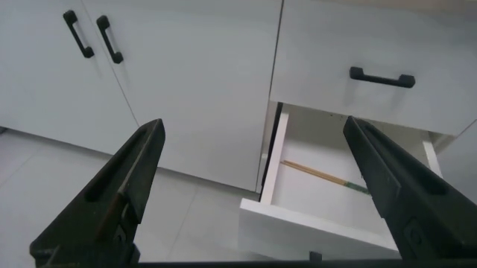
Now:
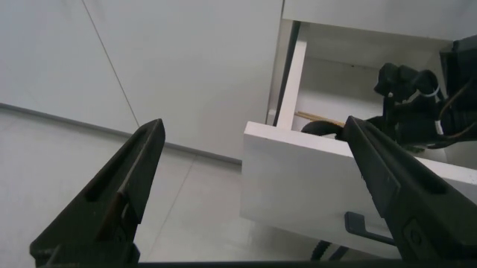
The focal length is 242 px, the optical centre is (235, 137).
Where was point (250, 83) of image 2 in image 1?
[246, 136]
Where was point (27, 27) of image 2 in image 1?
[66, 85]
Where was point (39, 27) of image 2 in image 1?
[77, 86]
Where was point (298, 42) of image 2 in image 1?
[282, 113]
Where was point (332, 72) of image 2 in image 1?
[314, 121]
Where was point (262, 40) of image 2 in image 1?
[255, 110]
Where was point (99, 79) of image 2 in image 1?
[122, 123]
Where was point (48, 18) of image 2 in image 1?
[85, 81]
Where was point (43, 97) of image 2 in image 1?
[71, 131]
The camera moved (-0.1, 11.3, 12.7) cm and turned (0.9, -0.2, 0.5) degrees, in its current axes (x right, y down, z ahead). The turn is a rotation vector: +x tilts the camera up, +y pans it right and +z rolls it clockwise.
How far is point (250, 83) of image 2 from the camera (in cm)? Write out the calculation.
Match in image 1: (246, 136)
Lens distortion: small
Corrected for the turn = (246, 136) rotated by (-0.9, 0.2, -0.5) degrees = (247, 140)
Disparity in y = 140 − 83 = 57 px
Pixels from centre = 140 − 137 = 3 px
Depth = (focal length × move down − pixels from centre × move ahead) ÷ disparity = (242 × 11.3 − 3 × 12.7) ÷ 57 = (2734.6 − 38.1) ÷ 57 = 2696.5 ÷ 57 = 47.3 cm
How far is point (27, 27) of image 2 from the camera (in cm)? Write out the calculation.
Match in image 1: (66, 85)
Lens distortion: small
Corrected for the turn = (66, 85) rotated by (-0.9, 0.2, -0.5) degrees = (67, 91)
Disparity in y = 91 − 27 = 64 px
Pixels from centre = 91 − 137 = -46 px
Depth = (focal length × move down − pixels from centre × move ahead) ÷ disparity = (242 × 11.3 − (-46) × 12.7) ÷ 64 = (2734.6 − (-584.2)) ÷ 64 = 3318.8 ÷ 64 = 51.9 cm
